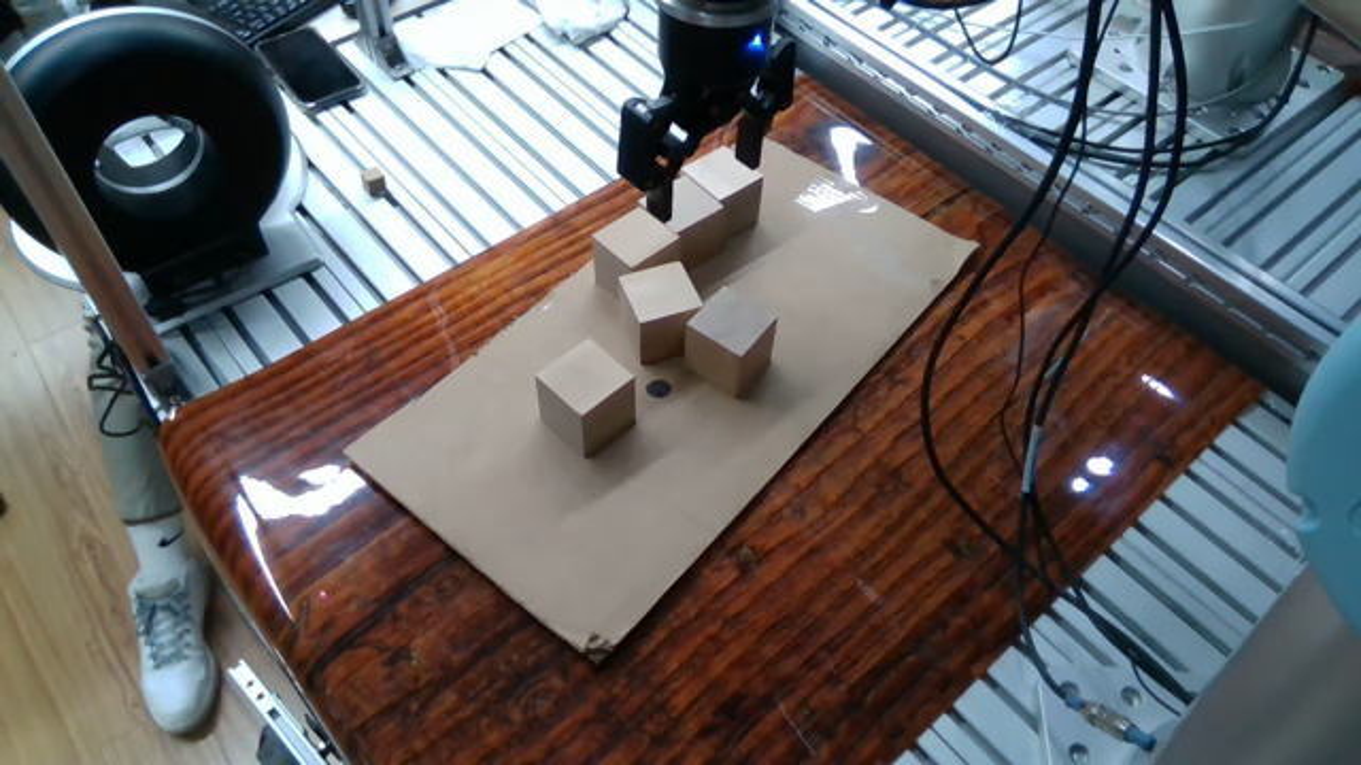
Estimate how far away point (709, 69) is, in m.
0.62
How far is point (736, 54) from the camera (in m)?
0.62
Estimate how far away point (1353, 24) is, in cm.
35.4
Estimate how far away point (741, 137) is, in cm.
75.2
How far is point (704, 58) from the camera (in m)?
0.62
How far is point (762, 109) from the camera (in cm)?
70.4
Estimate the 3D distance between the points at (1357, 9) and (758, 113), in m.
0.41
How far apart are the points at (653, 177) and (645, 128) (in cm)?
5.1
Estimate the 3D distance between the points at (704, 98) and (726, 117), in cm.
3.5
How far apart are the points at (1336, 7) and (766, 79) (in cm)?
42.1
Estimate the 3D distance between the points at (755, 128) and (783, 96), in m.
0.03
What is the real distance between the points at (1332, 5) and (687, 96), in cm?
37.6
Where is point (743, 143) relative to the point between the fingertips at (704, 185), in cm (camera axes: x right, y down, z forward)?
3.0, -3.4, 0.9
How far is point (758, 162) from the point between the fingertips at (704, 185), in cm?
4.7
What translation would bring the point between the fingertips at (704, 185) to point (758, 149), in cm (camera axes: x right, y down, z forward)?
4.0, -2.7, -0.1
